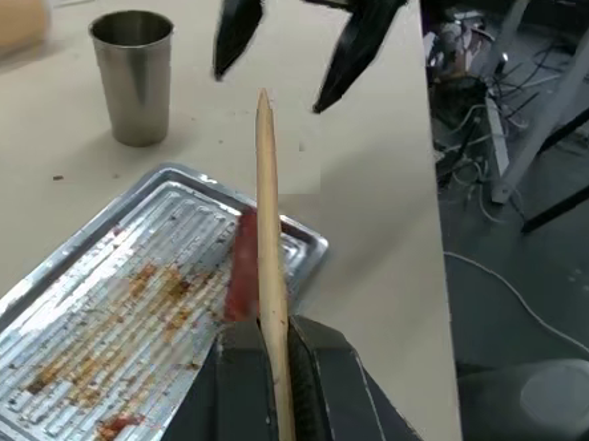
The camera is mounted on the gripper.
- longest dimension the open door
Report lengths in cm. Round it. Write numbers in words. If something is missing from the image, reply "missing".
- missing
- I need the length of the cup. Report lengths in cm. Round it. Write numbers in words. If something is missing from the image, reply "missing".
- Ten centimetres.
